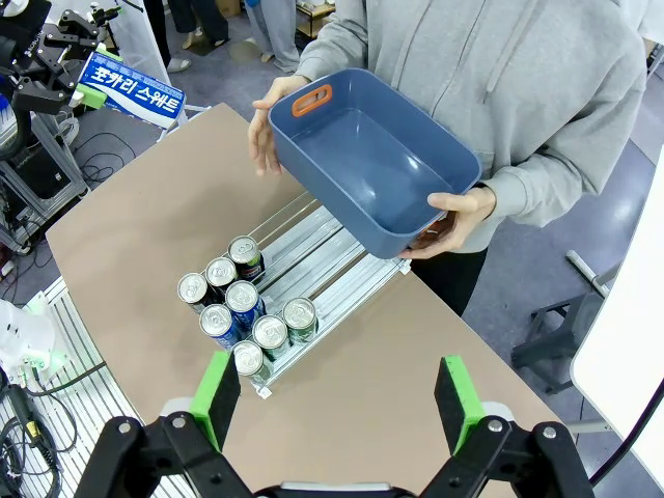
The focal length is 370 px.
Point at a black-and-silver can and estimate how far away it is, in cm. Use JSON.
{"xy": [271, 332], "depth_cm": 54.4}
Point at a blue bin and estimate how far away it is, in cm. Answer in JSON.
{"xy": [363, 149], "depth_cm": 59.3}
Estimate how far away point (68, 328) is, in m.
0.789
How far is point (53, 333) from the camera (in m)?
0.768
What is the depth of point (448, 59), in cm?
48.4
